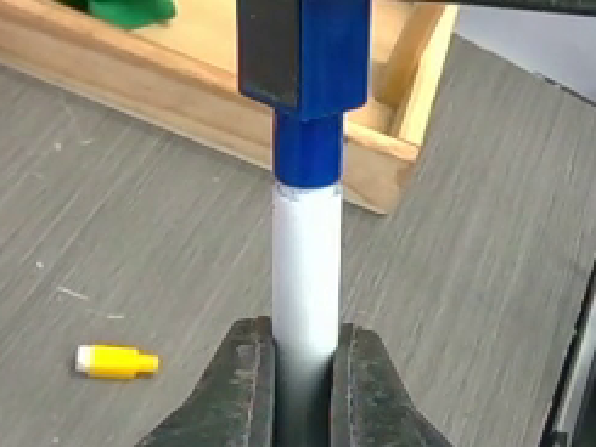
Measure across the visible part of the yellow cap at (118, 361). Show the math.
Physical size ≈ 4.1 cm
Opposite edges: (76, 361), (159, 361)
Size in the image = 159 - 76 = 83 px
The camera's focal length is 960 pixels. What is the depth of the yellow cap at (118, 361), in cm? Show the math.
Depth = focal length * physical size / size in the image = 960 * 4.1 / 83 = 47.4 cm
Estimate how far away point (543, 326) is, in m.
0.595
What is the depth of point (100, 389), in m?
0.483
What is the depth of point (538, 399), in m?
0.560
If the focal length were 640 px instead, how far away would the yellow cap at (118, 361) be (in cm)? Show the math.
Depth = focal length * physical size / size in the image = 640 * 4.1 / 83 = 31.6 cm
